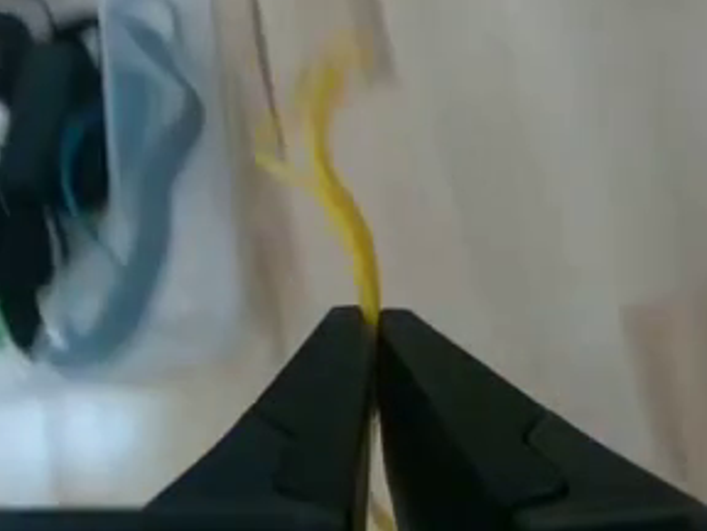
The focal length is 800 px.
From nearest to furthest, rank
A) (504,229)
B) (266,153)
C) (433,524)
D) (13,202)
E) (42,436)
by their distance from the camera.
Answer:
(433,524) → (504,229) → (266,153) → (13,202) → (42,436)

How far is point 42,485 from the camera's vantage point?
30.4cm

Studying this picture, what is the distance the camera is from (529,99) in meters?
0.212

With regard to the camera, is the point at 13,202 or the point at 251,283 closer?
the point at 251,283

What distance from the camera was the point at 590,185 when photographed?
0.666 ft

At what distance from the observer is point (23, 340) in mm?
281

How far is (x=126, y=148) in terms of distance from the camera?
22.5 cm

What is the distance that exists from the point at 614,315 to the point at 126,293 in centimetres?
13.3

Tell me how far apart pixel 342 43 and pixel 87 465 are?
17.8 cm

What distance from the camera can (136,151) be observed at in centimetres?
22.9

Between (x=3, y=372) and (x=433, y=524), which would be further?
(x=3, y=372)

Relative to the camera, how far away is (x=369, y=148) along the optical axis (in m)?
0.237

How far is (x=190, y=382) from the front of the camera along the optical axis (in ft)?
0.879

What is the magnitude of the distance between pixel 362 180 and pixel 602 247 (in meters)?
0.072

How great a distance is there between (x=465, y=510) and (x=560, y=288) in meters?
0.144

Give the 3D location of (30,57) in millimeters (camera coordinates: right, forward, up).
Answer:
(-117, 275, 75)

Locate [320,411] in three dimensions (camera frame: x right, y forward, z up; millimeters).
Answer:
(-3, 76, -14)
